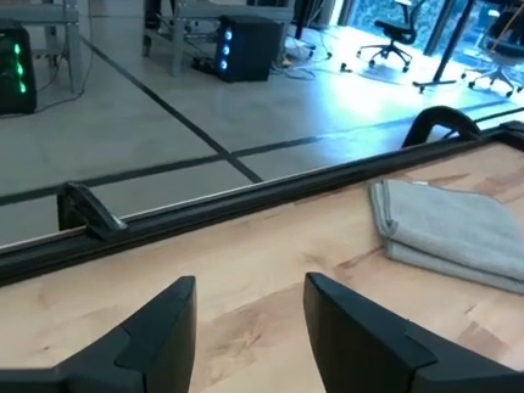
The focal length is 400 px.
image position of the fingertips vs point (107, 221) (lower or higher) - Lower
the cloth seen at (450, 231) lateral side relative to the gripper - Right
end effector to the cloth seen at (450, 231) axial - 10.6 in
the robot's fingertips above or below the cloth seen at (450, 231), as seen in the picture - Below
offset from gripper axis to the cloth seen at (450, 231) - Right: 8.9 in and down: 3.4 in
